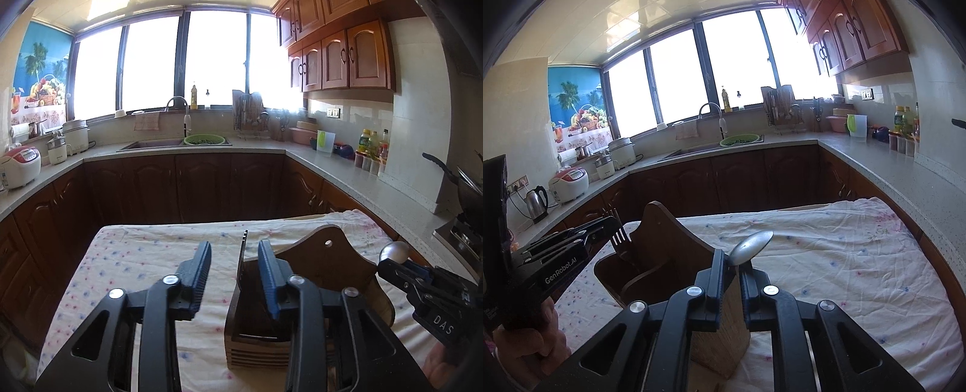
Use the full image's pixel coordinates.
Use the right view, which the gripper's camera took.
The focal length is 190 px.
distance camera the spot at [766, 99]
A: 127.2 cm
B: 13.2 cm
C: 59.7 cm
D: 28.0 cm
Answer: A
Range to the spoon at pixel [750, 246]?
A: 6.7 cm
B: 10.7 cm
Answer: B
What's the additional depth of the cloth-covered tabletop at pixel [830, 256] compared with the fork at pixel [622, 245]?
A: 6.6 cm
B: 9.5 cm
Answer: B
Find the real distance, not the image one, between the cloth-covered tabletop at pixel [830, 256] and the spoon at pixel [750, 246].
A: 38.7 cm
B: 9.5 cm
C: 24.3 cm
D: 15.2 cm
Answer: C
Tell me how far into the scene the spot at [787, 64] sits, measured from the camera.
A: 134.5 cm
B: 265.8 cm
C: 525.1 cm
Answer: A
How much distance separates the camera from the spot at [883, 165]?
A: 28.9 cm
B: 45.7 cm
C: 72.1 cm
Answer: B
